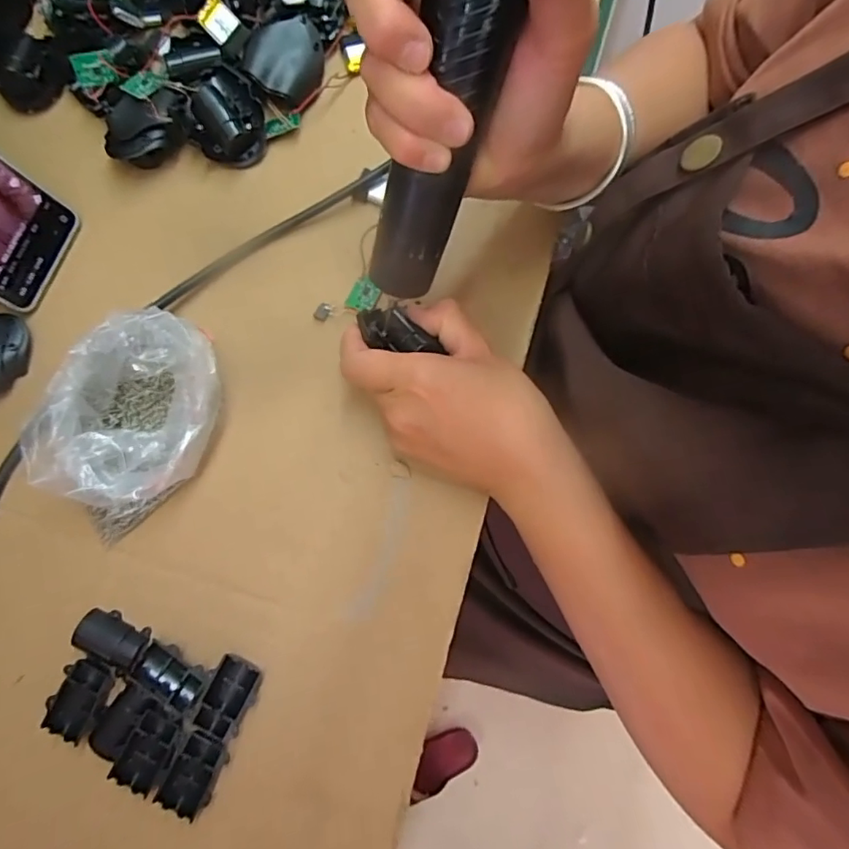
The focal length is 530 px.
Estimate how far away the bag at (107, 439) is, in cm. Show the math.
Edges: (196, 328), (64, 498)
Real size ≈ 12.2 cm
Apparent size = √((196 - 64)² + (498 - 328)²) = 215 px
Depth = focal length × real size / apparent size = 530 × 12.2 / 215 = 30.1 cm
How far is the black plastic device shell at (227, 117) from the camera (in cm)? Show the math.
Edges: (223, 65), (223, 165)
Real size ≈ 6.7 cm
Apparent size = 165 - 65 = 100 px
Depth = focal length × real size / apparent size = 530 × 6.7 / 100 = 35.5 cm
